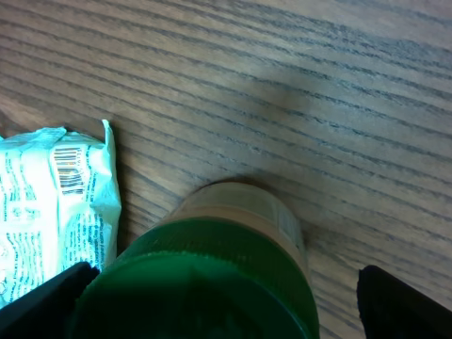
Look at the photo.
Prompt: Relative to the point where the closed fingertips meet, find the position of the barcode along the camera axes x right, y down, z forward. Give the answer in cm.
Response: (-7.7, -4.0, 4.4)

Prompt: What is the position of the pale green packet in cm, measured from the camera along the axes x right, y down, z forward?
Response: (-9.1, 0.3, 14.2)

